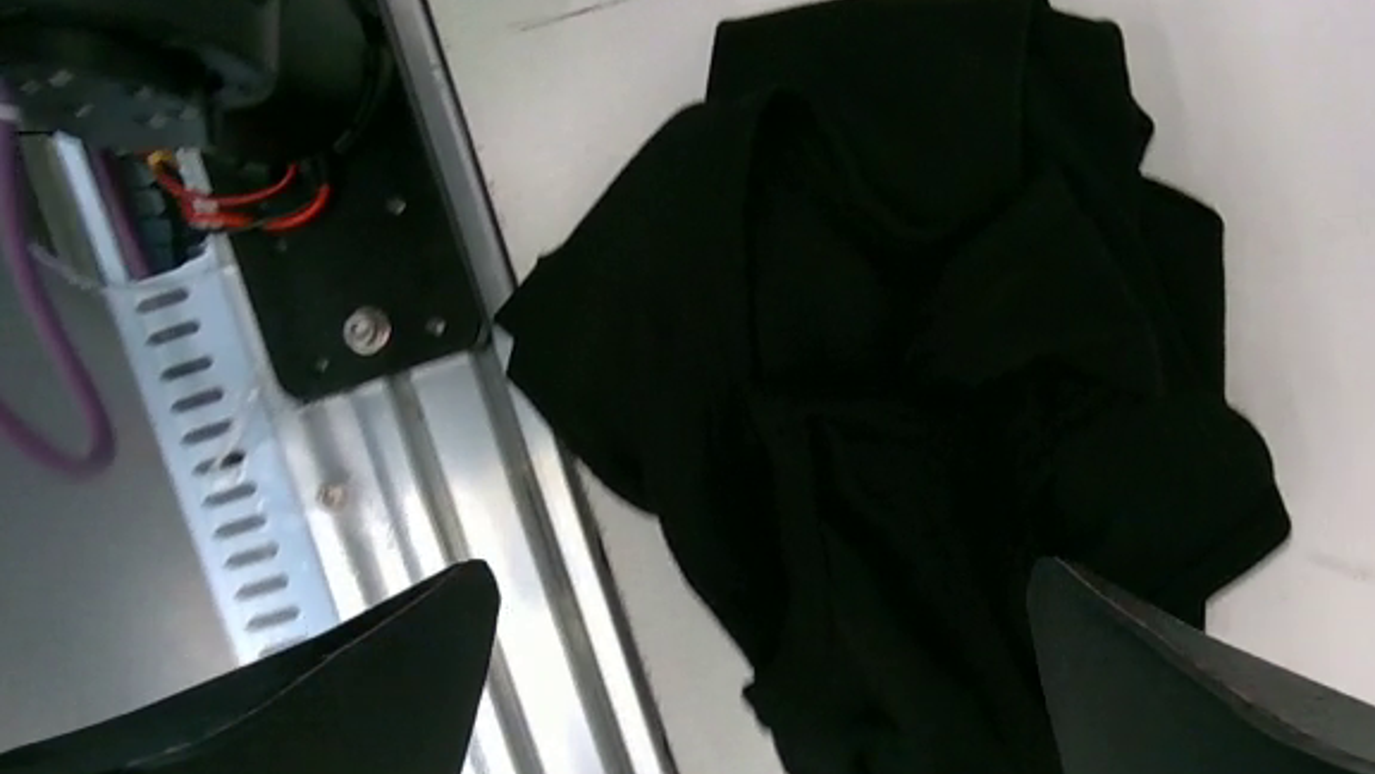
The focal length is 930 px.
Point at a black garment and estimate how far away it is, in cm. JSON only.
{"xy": [877, 328], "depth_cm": 25.0}
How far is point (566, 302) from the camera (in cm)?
27.4
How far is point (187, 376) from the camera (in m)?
0.305
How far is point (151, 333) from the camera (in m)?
0.304
